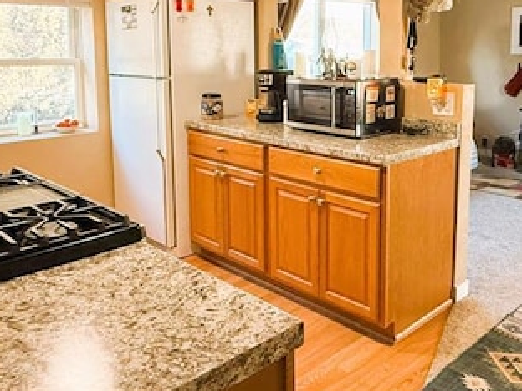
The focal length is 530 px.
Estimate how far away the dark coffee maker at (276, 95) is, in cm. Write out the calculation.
Opposite edges: (273, 69), (273, 122)
Actual size ≈ 33.0 cm
Apparent size = 122 − 69 = 53 px
Depth = focal length × actual size / apparent size = 530 × 33.0 / 53 = 330.0 cm
